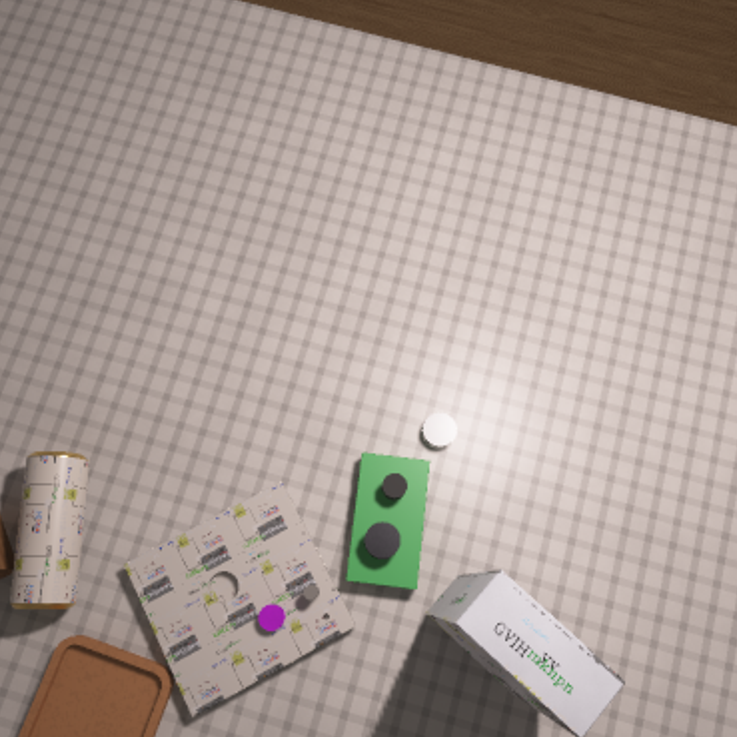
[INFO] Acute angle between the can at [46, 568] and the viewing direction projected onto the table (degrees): 2 degrees
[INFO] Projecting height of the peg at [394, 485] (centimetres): 2.0 centimetres
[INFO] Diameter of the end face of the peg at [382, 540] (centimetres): 3.1 centimetres
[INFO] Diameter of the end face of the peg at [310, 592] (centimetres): 1.3 centimetres
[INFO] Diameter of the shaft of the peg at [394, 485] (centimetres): 2.2 centimetres
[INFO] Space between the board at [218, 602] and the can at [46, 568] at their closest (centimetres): 3.8 centimetres
